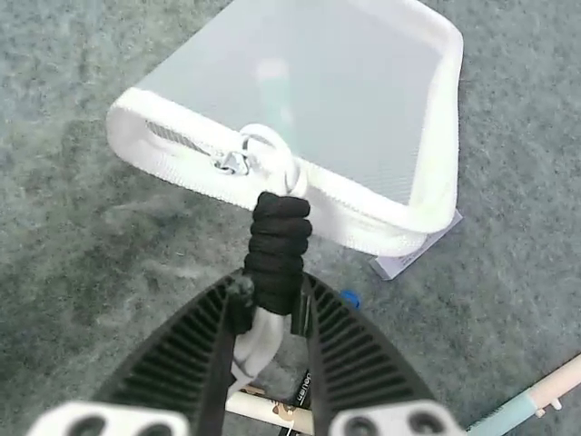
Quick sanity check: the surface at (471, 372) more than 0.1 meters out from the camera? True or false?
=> true
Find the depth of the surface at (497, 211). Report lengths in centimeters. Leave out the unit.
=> 26.5
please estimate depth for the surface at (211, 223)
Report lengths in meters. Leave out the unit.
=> 0.245
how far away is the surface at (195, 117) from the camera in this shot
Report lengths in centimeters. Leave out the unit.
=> 14.9
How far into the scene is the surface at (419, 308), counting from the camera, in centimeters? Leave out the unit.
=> 24.7
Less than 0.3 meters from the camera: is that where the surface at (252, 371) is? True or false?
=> true
